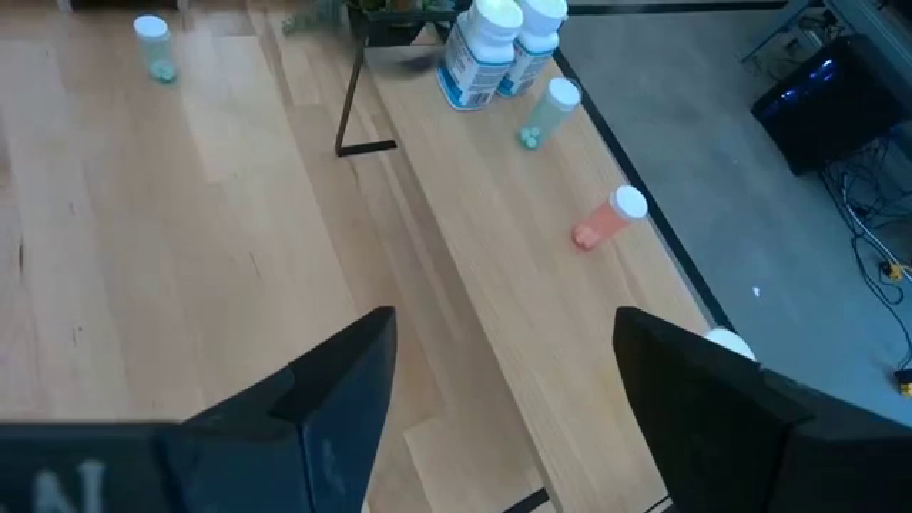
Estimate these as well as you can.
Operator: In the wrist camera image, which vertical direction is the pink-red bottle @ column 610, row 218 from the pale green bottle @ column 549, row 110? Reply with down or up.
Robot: Down
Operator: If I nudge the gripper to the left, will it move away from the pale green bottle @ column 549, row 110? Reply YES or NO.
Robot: YES
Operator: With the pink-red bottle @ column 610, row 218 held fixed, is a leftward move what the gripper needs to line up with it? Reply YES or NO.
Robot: NO
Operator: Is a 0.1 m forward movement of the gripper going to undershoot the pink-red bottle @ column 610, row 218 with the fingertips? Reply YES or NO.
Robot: YES
